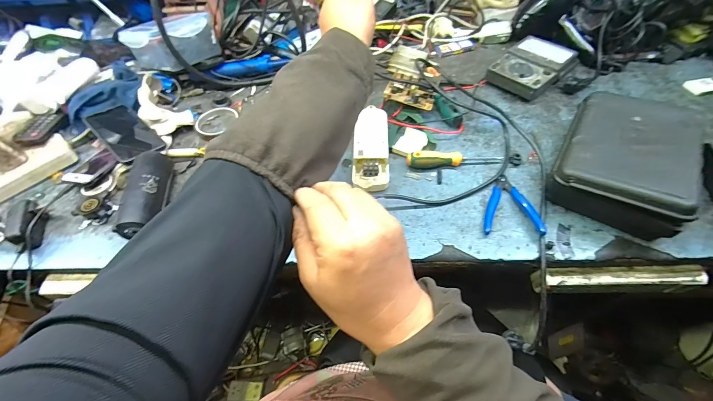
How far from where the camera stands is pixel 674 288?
46.2 cm

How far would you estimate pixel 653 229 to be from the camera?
42.4cm

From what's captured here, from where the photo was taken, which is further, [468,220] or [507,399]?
[468,220]

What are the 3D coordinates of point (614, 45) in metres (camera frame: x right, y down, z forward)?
(0.562, -0.337, 0.684)

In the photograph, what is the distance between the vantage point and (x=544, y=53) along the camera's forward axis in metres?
0.659

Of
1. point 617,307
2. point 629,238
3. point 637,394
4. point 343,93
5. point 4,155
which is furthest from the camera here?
point 637,394

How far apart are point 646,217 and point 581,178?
0.094 meters

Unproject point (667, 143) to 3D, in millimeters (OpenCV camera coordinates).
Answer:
(442, -81, 445)

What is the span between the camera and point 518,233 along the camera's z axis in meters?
0.459

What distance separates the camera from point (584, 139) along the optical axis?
0.474 meters

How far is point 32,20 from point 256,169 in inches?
42.87

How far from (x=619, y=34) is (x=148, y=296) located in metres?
0.885

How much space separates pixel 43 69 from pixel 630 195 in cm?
108.4

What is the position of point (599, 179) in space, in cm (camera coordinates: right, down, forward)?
(32.9, -2.9, 42.5)

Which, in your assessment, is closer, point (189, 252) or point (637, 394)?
point (189, 252)

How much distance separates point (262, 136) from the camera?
26.1 cm

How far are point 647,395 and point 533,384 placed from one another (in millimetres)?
1173

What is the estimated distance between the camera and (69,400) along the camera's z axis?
0.437ft

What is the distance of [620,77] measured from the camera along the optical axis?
675mm

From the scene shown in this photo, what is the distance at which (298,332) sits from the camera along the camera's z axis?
3.667 ft

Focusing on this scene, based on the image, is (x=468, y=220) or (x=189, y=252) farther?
(x=468, y=220)

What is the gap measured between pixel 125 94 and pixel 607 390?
5.013 ft

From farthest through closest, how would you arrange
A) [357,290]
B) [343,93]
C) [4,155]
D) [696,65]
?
[696,65] → [4,155] → [343,93] → [357,290]
